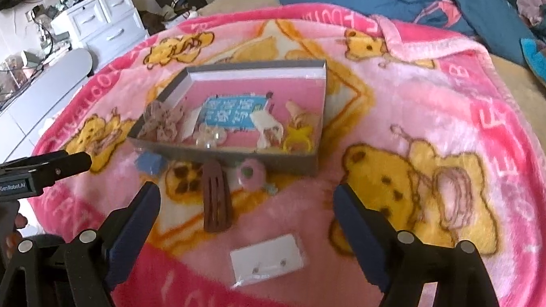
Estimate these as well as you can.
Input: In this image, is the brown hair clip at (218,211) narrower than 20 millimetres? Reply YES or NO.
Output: NO
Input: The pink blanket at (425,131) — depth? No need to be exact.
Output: The depth of the pink blanket at (425,131) is 281 millimetres.
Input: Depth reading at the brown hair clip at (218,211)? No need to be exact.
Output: Looking through the camera, the brown hair clip at (218,211) is about 269 millimetres away.
